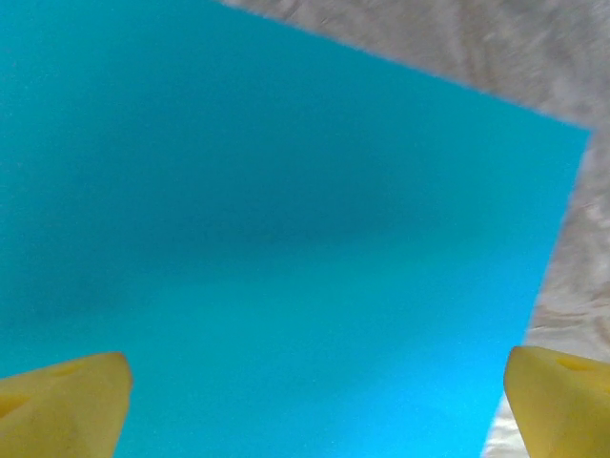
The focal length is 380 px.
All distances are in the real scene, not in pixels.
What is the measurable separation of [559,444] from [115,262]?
0.119 m

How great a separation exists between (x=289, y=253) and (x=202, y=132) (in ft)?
0.151

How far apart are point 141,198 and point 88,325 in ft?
0.138

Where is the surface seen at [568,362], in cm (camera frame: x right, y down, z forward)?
(5.6, 2.9, 8.0)

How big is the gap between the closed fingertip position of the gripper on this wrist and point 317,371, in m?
0.045

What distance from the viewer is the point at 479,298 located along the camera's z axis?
14.4 centimetres

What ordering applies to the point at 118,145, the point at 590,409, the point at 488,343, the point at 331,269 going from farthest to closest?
the point at 488,343, the point at 331,269, the point at 118,145, the point at 590,409

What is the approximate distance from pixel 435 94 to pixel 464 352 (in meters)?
0.099

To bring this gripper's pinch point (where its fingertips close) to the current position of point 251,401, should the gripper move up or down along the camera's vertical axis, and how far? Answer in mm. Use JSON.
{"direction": "down", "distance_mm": 25}

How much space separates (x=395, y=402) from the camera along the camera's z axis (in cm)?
14.5

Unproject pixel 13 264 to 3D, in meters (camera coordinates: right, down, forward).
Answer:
(-0.083, 0.010, 0.104)

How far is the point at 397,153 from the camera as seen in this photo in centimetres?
12.4

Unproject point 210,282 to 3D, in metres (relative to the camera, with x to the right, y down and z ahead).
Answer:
(-0.032, 0.017, 0.119)

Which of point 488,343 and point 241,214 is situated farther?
point 488,343

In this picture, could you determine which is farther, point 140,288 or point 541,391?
point 140,288

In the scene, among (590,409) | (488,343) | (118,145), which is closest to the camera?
(590,409)

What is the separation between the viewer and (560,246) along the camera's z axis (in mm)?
149

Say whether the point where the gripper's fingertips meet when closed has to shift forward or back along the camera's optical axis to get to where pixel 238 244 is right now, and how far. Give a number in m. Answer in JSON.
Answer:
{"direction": "forward", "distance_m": 0.025}

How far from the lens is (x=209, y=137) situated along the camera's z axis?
0.110 metres

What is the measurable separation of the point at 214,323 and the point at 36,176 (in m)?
0.066

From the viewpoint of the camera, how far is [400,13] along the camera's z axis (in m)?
0.115

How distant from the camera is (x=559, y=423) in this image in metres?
0.075

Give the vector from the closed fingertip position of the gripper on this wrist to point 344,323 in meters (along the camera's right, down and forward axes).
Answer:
(0.011, -0.002, 0.040)

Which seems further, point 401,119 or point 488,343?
point 488,343

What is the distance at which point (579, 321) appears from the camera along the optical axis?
0.159 meters

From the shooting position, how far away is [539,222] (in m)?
0.143

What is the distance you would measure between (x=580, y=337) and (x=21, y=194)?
21.4 centimetres
